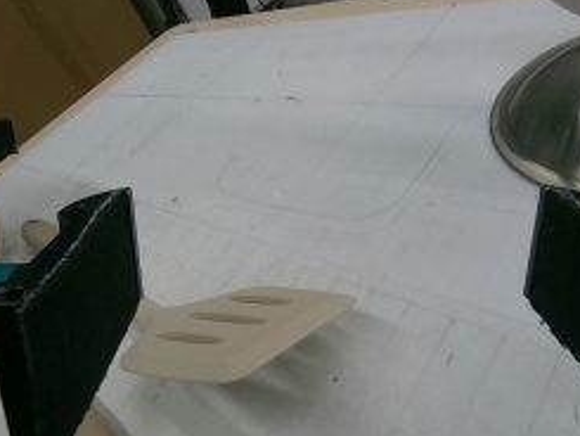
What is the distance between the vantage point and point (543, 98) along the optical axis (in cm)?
26.3

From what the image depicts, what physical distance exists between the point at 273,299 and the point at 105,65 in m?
1.951

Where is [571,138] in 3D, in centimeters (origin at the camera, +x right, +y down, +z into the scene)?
(12.8, -3.6, 23.5)

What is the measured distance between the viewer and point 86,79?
1890 mm

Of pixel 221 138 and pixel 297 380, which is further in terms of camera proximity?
pixel 221 138

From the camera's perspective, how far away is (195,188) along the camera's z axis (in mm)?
354

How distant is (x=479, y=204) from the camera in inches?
9.37

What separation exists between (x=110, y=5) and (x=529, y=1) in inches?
74.99

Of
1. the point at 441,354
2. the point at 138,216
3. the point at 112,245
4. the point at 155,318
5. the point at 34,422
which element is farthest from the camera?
the point at 138,216

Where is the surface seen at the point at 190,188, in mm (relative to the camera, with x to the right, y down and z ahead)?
(-69, -21, 357)

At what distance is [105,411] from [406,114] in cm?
23.0

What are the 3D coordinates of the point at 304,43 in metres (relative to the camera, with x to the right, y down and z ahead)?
(0.013, -0.158, 0.463)

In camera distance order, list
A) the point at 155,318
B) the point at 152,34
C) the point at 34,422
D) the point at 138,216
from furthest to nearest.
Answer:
the point at 152,34 > the point at 138,216 > the point at 155,318 > the point at 34,422

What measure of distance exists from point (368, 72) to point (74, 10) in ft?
5.901

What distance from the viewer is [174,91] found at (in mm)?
508

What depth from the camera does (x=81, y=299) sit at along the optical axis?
0.078 m

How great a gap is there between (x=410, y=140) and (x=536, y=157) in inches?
2.87

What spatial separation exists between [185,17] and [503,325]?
1371mm

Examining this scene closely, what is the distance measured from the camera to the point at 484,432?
169mm

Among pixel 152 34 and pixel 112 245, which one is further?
pixel 152 34

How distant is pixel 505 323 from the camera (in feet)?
0.629

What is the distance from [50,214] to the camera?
42.1 cm

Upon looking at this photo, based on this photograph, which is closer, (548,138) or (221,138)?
(548,138)
